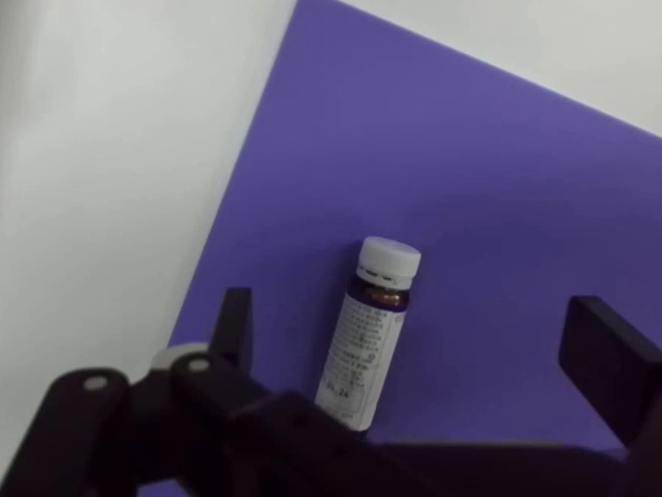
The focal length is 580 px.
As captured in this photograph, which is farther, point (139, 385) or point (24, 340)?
point (24, 340)

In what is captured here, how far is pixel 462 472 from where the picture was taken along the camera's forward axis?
91mm

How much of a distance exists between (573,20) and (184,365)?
0.185 meters

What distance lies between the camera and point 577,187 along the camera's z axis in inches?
8.94

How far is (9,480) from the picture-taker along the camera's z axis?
0.268ft

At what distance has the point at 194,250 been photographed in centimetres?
23.1

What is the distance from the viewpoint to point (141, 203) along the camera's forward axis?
0.742 ft

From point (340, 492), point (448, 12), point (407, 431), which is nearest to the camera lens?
point (340, 492)

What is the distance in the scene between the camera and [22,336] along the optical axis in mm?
238

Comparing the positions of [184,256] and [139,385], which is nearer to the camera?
[139,385]

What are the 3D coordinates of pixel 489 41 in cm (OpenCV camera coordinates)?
(5.7, -7.5, 21.4)

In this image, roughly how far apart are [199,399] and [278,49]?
0.485 feet

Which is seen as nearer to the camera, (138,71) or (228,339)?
(228,339)

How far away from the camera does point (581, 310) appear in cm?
15.4

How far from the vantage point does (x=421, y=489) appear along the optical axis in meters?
0.075

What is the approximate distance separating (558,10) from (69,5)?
176mm

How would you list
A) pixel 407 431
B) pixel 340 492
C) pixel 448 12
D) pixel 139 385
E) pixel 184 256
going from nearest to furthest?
pixel 340 492 → pixel 139 385 → pixel 448 12 → pixel 184 256 → pixel 407 431

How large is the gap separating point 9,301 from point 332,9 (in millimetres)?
174

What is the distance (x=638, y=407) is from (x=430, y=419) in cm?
12.9

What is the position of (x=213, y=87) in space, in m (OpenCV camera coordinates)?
(-0.044, -0.060, 0.216)

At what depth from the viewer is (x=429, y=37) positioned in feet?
0.699

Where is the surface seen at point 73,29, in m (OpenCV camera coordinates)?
(-0.095, -0.081, 0.209)

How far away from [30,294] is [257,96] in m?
0.124
